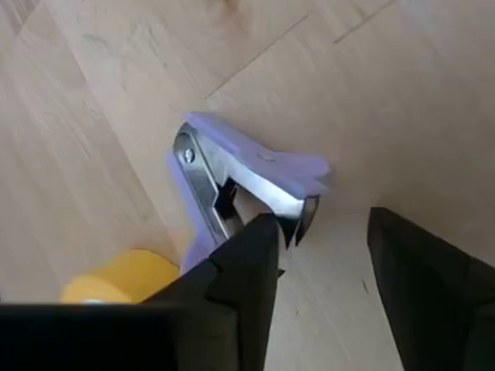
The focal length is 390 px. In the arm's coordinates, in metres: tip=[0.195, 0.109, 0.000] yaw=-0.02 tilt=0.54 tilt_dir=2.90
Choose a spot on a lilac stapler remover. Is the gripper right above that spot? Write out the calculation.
Lilac stapler remover: pixel (242, 178)
Spot straight below the gripper: (323, 221)
Error right in the image ≈ -0.023 m
Error up in the image ≈ 0.012 m
Image right, in the arm's axes = (cos(yaw), sin(yaw)) = (cos(-0.02), sin(-0.02)) = (1.000, -0.020)
Image up, in the arm's axes = (-sin(yaw), cos(yaw)) = (0.020, 1.000)
Move = error right × image right + error up × image up = -0.023 × (1.000, -0.020) + 0.012 × (0.020, 1.000) = (-0.023, 0.012) m
Goal = tip + move = (0.195, 0.109) + (-0.023, 0.012) = (0.172, 0.121) m
Distance to move = √((-0.023)² + 0.012²) = 0.026 m
Lined up (within 0.02 m)? 0.026 ≥ 0.02, so no
